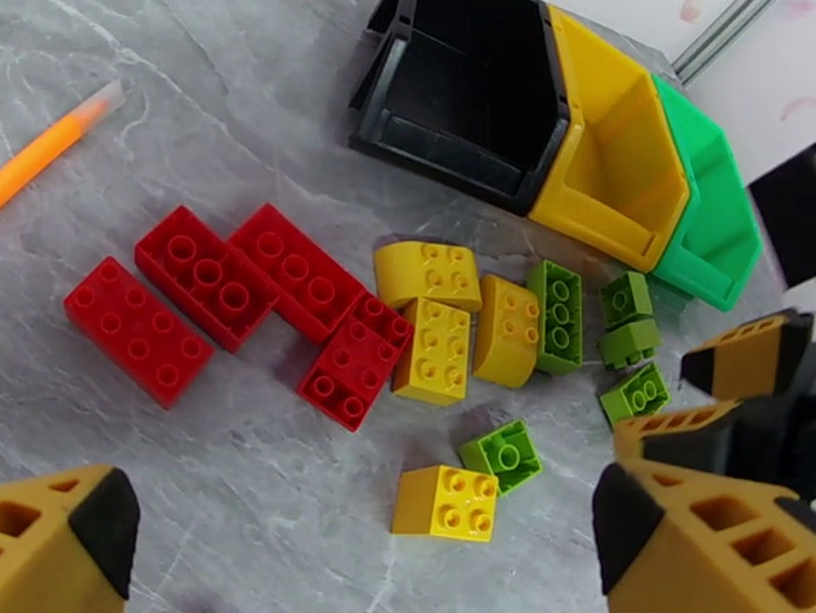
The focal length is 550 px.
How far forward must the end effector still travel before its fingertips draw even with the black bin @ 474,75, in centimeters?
37.3 centimeters
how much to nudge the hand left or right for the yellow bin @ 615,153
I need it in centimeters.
right 21.1 centimeters
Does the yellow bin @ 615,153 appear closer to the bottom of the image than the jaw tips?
no
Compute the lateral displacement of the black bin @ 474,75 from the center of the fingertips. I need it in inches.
right 3.4 inches
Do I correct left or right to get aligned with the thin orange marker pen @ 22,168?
left
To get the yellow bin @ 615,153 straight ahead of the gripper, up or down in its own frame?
down
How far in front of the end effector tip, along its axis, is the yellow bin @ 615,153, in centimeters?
34.8 centimeters
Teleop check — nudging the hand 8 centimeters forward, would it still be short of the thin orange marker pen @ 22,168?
yes
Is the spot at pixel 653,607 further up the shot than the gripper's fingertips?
no
